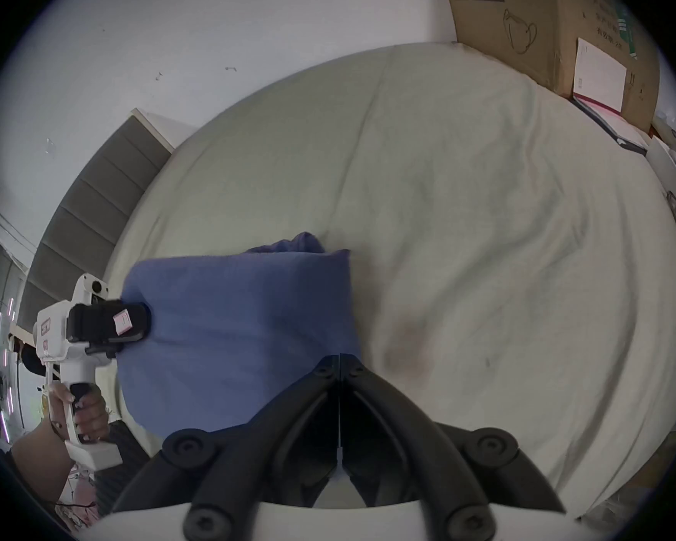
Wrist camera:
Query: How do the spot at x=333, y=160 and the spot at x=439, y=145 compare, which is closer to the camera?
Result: the spot at x=439, y=145
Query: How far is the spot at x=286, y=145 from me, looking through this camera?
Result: 29.3 cm
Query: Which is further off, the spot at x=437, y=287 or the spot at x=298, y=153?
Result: the spot at x=298, y=153
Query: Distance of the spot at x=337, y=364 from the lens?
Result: 9.9 cm
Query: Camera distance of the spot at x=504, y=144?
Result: 16.7 cm
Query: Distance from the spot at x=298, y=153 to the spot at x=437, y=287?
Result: 24.8 cm
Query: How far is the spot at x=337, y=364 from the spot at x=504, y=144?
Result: 26.9 cm
